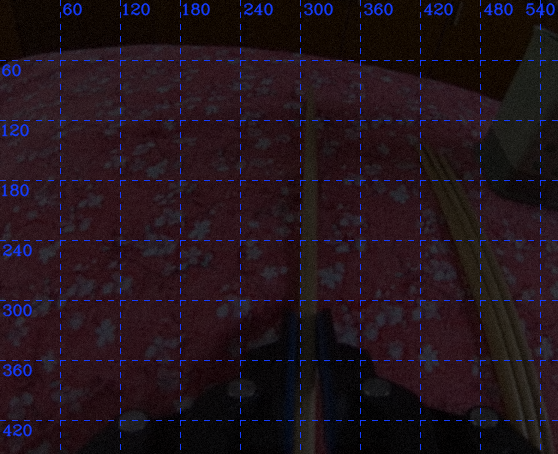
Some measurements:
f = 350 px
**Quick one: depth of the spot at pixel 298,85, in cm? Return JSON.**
{"value_cm": 24.5}

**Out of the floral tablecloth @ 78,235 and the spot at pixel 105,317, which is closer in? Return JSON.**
{"value": "spot at pixel 105,317"}

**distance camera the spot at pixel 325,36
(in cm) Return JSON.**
{"value_cm": 119.3}

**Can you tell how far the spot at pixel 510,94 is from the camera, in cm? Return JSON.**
{"value_cm": 17.9}

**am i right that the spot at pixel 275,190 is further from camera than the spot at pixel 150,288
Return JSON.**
{"value": true}

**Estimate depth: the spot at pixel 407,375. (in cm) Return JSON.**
{"value_cm": 11.6}

